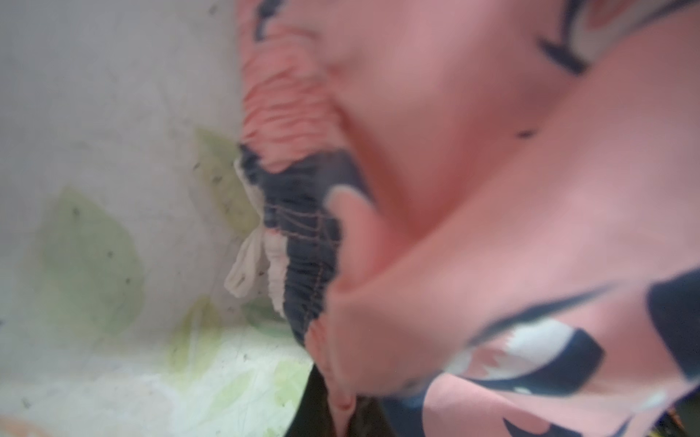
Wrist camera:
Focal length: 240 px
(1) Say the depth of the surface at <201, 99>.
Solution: 7.5 cm
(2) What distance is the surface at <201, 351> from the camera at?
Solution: 9.6 cm
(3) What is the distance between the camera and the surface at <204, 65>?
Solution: 7.3 cm
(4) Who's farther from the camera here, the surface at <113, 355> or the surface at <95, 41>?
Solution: the surface at <113, 355>
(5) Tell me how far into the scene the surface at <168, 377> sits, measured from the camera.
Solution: 9.4 cm
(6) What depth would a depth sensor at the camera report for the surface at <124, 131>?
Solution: 7.1 cm
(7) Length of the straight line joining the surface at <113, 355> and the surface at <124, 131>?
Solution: 7.2 cm
